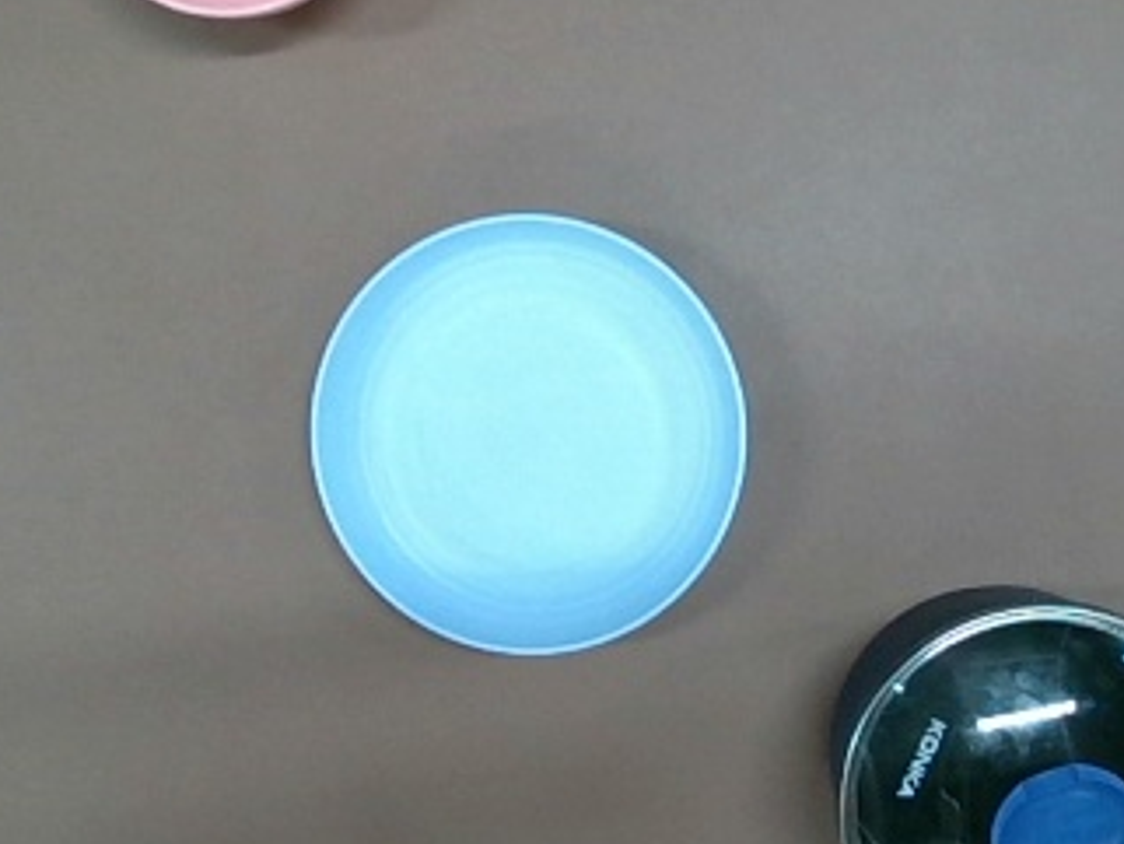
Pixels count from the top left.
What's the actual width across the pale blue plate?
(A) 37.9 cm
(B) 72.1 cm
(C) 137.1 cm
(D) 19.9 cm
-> D
